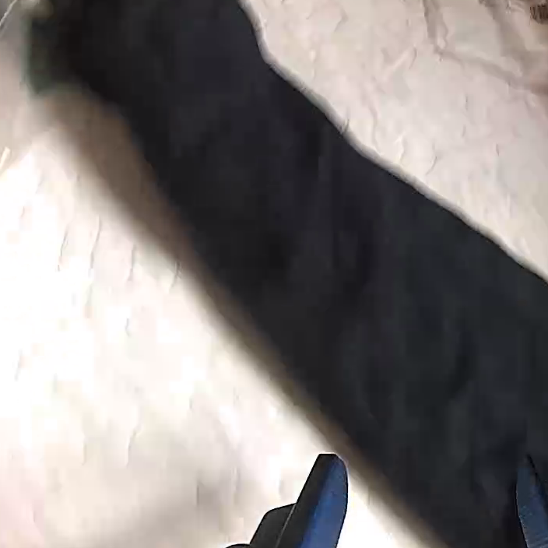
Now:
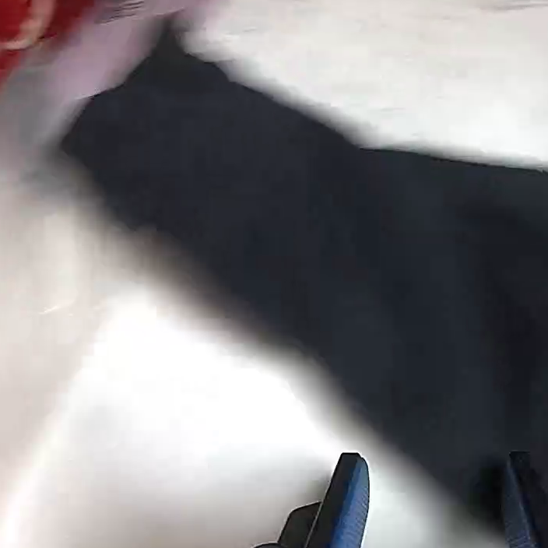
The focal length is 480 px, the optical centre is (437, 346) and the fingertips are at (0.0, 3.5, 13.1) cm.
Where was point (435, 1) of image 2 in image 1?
[397, 19]
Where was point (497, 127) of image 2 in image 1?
[414, 154]
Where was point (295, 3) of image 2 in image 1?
out of view
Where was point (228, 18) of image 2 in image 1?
out of view
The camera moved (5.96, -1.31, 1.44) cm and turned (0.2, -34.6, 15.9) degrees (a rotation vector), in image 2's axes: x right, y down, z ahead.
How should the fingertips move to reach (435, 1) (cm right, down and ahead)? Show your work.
Match in image 1: (397, 19)
Lens distortion: too large to triangulate
Estimated depth: about 18.6 cm
Right of the camera: about -0.1 cm
Down from the camera: about -16.5 cm
Offset = (right, down, depth) - fingertips = (-0.1, -16.5, 18.6) - (0.0, 3.5, 13.1) = (-0.1, -20.0, 5.5) cm
If I closed now, would that point be between the fingertips? no
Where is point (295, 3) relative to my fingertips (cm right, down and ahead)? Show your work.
Match in image 1: out of view, so can't triangulate
Estimated depth: about 19.8 cm
Right of the camera: about -7.5 cm
Down from the camera: about -18.2 cm
Offset = (right, down, depth) - fingertips = (-7.5, -18.2, 19.8) - (0.0, 3.5, 13.1) = (-7.5, -21.7, 6.7) cm
If I closed now, would that point be between the fingertips? no
